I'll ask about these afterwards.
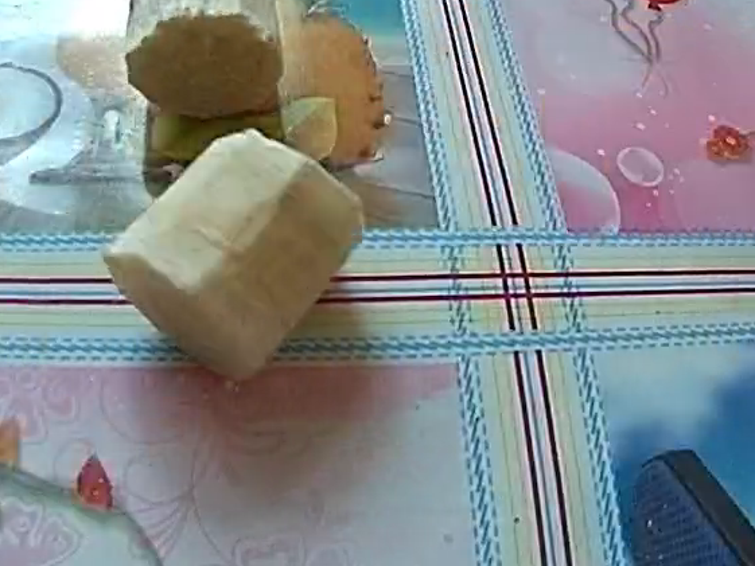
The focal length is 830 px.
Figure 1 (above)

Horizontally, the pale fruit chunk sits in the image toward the left.
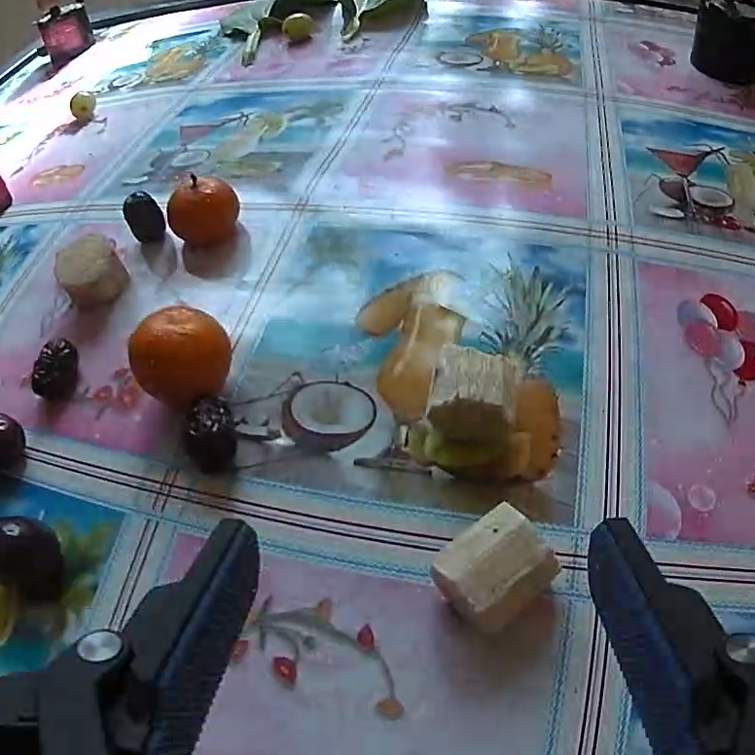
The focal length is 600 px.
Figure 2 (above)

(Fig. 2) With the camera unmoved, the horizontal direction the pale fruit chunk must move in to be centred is left.
